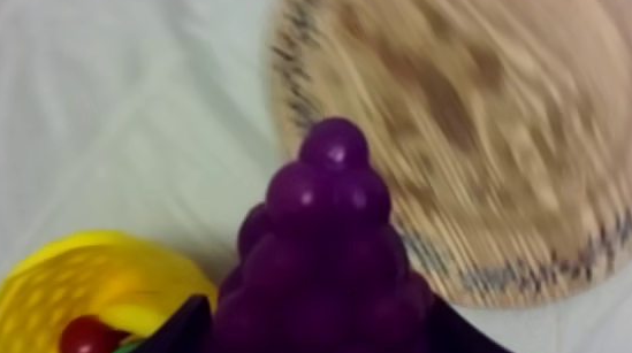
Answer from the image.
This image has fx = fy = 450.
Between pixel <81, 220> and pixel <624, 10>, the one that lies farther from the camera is pixel <81, 220>.
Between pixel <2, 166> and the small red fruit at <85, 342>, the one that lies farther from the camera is pixel <2, 166>.
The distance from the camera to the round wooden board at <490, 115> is 29.6 cm.
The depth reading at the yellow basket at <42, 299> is 25.7 cm.
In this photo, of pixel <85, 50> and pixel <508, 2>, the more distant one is pixel <85, 50>.
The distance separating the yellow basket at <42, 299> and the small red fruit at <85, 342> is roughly 5.1 cm.
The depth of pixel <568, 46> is 28.6 cm.
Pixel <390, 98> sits 30.6 cm from the camera.
